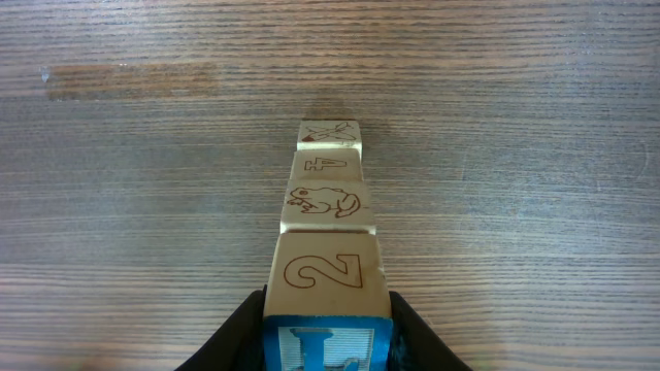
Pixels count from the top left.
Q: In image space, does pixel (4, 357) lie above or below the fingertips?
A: Below.
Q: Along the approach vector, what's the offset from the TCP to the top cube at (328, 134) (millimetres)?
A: 84 millimetres.
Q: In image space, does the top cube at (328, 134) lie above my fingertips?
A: Yes.
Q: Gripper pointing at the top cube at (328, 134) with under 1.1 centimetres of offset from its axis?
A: No.
